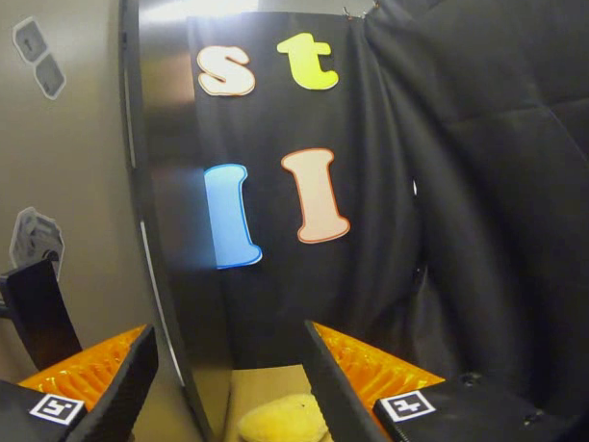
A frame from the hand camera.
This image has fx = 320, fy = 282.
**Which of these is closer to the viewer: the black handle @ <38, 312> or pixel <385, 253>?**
the black handle @ <38, 312>

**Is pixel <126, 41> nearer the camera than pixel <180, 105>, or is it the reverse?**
pixel <126, 41>

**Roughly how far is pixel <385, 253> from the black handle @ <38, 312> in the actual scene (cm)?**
around 101.1 cm

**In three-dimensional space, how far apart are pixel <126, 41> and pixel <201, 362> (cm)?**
around 46.5 cm

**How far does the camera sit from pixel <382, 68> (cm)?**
around 103.0 cm

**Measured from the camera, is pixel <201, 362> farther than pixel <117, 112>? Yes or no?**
yes

